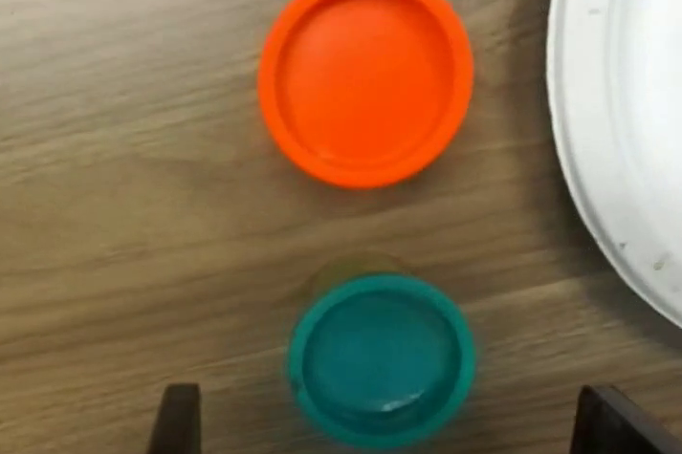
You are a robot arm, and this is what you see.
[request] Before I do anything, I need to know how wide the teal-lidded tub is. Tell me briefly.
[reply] Looks like 5.6 cm.
